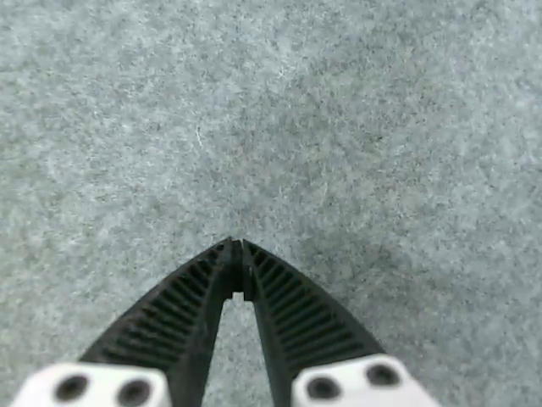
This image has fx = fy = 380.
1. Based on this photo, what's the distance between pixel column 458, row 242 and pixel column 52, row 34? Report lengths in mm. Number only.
185
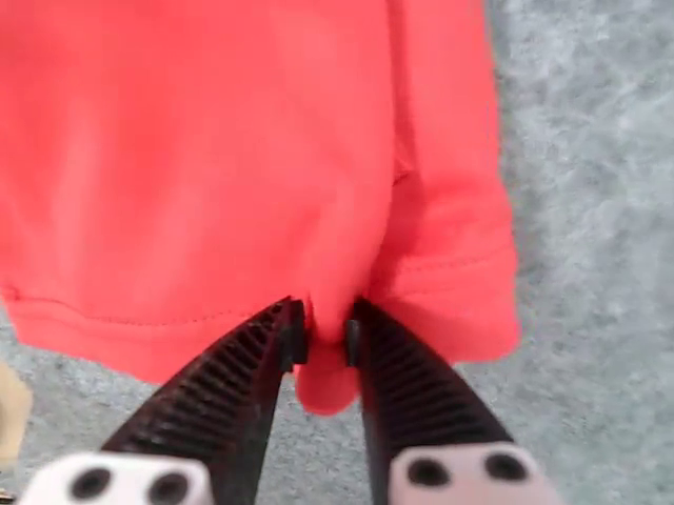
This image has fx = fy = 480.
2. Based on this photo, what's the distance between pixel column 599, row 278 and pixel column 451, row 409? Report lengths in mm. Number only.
79
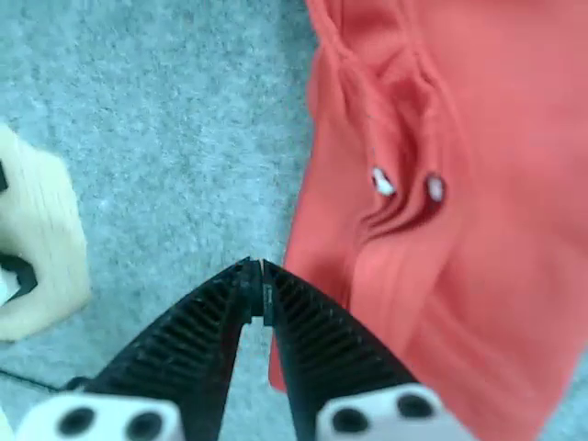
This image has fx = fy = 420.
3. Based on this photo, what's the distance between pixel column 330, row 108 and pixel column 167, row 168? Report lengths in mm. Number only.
71
